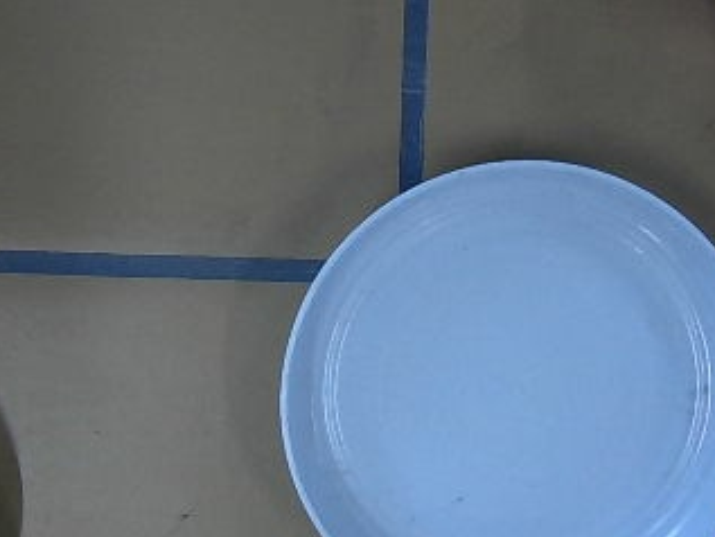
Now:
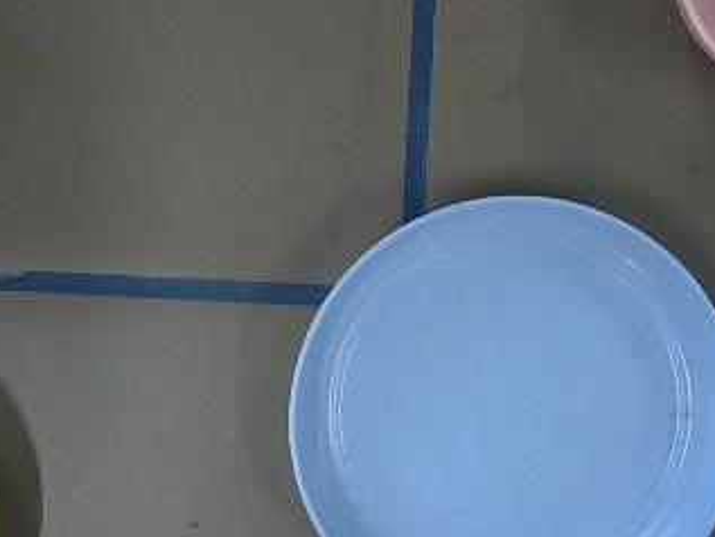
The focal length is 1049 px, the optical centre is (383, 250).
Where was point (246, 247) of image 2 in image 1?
[232, 220]
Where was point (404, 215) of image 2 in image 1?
[401, 183]
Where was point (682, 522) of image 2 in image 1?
[702, 505]
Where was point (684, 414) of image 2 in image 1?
[703, 391]
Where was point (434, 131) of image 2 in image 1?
[431, 92]
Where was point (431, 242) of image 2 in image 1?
[430, 212]
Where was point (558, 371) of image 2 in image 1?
[568, 347]
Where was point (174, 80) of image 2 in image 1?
[149, 42]
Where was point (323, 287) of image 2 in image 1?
[315, 263]
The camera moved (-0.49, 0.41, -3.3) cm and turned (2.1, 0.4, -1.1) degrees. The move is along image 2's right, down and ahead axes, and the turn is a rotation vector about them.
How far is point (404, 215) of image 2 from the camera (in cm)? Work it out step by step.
Same point in image 1: (401, 183)
Lens distortion: small
Corrected for the turn = (401, 183) rotated by (-2.1, -0.4, 1.1) degrees = (395, 222)
Disparity in x = 395 - 404 = -9 px, too small to triangulate
Estimated depth: about 48.1 cm
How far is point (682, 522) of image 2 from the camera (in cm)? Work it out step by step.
Same point in image 1: (702, 505)
Lens distortion: small
Corrected for the turn = (702, 505) rotated by (-2.1, -0.4, 1.1) degrees = (692, 552)
Disparity in y = 552 - 522 = 30 px
Pixels from centre = 552 - 250 = 302 px
Depth = (focal length * move down - pixels from centre * move ahead) / disparity = (1049 * 0.41 - 302 * (-3.3)) / 30 = (430.09 - (-996.6)) / 30 = 1426.69 / 30 = 47.6 cm
